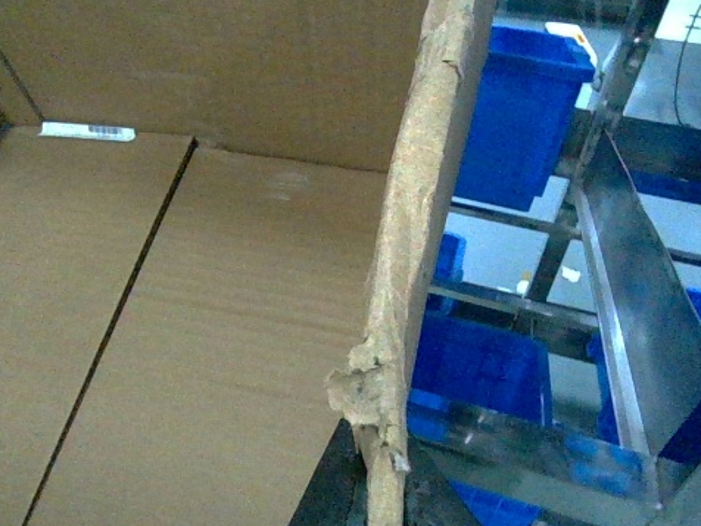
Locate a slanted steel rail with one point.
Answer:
[629,289]

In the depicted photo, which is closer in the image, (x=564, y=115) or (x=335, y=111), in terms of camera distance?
(x=335, y=111)

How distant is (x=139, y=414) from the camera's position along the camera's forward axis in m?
0.275

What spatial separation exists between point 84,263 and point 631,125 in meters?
0.886

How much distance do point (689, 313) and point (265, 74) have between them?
330 mm

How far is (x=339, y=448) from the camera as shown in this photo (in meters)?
0.083

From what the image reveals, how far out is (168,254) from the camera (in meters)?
0.326

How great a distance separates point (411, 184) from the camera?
0.304ft

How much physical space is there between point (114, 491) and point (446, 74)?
239mm

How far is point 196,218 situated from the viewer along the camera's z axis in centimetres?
33.8

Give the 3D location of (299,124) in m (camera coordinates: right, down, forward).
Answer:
(-0.029, -0.077, 0.334)

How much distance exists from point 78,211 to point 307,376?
177 mm

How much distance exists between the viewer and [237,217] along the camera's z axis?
337mm

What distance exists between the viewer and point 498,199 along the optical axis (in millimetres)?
796

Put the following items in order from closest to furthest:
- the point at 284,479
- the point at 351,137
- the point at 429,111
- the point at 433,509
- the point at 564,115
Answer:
the point at 433,509
the point at 429,111
the point at 284,479
the point at 351,137
the point at 564,115

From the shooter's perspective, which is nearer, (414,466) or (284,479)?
(414,466)

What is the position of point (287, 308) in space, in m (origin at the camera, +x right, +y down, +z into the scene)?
(-0.033, 0.024, 0.304)

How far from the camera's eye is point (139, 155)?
365 millimetres
